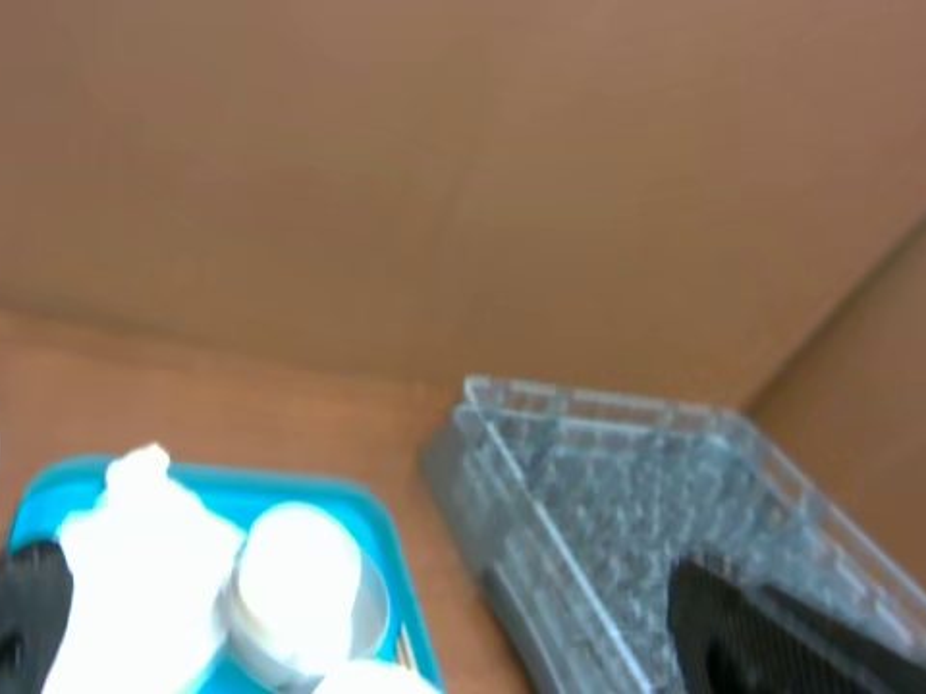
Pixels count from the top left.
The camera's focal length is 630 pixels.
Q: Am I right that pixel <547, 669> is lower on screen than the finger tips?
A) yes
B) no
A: A
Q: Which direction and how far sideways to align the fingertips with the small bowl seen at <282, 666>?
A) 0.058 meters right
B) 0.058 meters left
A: B
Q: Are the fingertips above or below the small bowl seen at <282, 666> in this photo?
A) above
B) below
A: A
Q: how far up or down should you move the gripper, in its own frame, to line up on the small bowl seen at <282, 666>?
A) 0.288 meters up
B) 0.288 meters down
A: B
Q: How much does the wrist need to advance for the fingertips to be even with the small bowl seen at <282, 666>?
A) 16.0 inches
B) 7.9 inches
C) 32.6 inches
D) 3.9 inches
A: B
